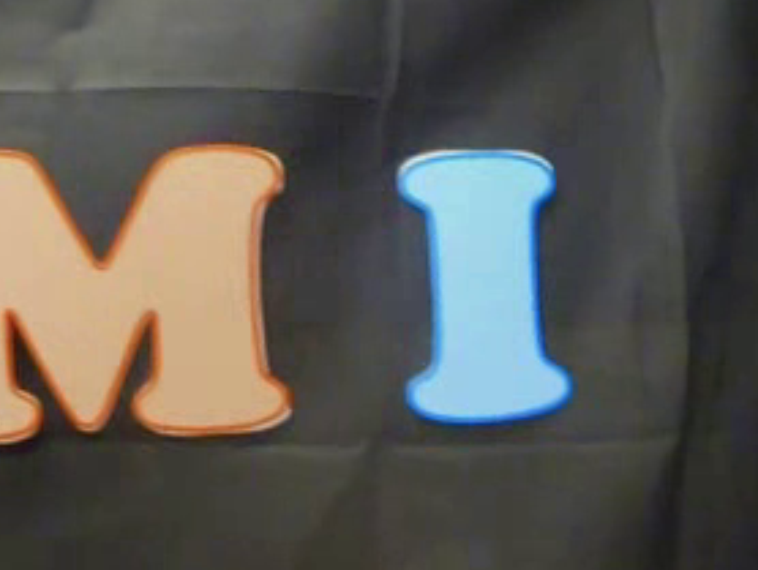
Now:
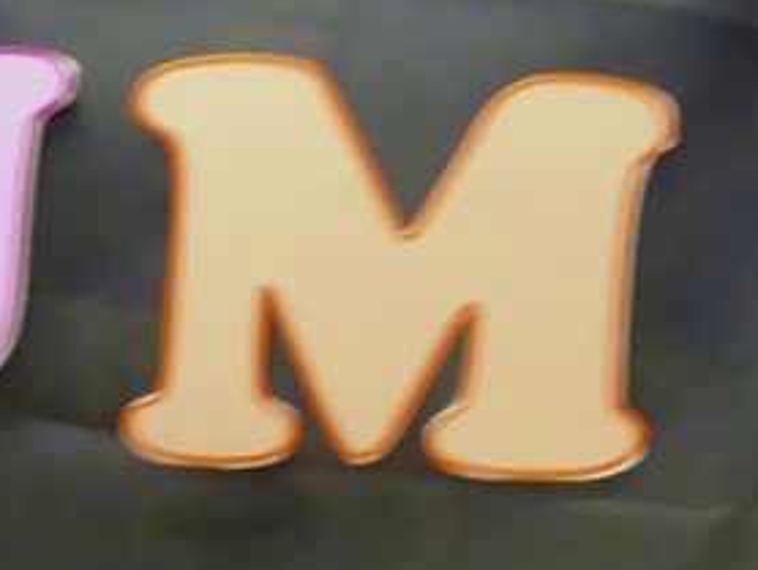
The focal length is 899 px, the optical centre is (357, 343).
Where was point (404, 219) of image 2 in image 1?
[99, 256]
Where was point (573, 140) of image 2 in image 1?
[211, 191]
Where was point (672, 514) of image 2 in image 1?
[324, 452]
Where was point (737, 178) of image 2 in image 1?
[340, 203]
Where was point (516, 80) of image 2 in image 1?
[169, 152]
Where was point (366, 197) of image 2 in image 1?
[72, 243]
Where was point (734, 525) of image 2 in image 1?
[372, 457]
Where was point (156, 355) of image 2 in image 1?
out of view
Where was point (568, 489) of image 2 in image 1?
[242, 439]
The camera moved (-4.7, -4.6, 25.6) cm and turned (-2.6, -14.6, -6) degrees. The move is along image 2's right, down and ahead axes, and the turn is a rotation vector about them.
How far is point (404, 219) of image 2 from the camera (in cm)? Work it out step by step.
Same point in image 1: (99, 256)
Lens distortion: too large to triangulate
Estimated depth ≈ 56.3 cm
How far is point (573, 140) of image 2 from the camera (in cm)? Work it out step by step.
Same point in image 1: (211, 191)
Lens distortion: too large to triangulate
Estimated depth ≈ 55.6 cm
